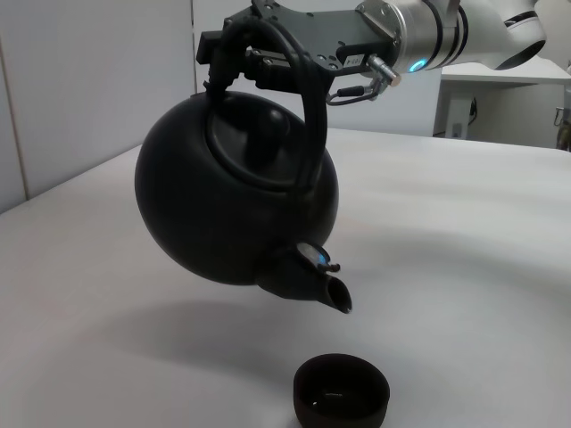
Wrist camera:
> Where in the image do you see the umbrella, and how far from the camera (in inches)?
Not in this picture.
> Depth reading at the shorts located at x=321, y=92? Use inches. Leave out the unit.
No shorts visible.
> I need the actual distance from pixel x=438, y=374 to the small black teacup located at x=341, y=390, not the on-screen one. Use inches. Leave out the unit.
2.8
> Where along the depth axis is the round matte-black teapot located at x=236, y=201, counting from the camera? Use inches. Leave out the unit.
11.1
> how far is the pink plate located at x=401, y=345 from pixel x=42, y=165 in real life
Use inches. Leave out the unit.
Not in the image.
